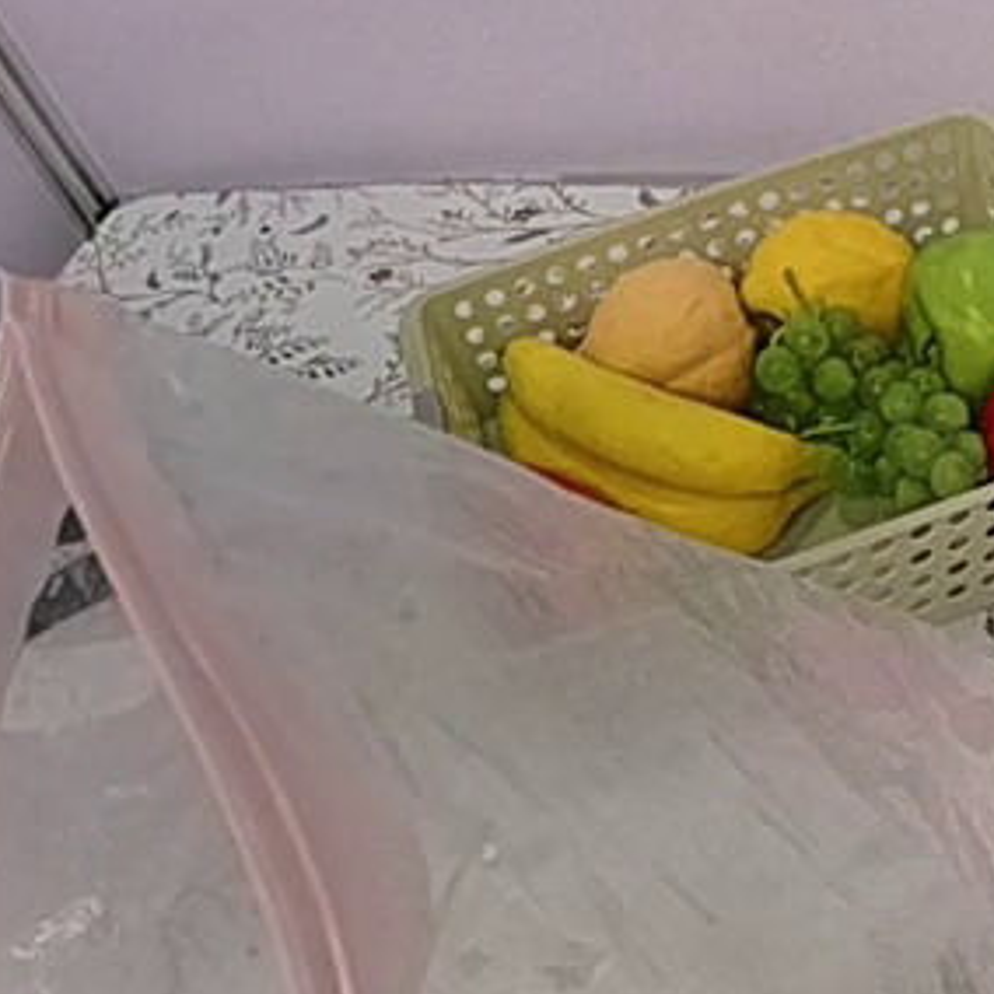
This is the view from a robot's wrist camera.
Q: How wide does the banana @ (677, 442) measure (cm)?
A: 3.3 cm
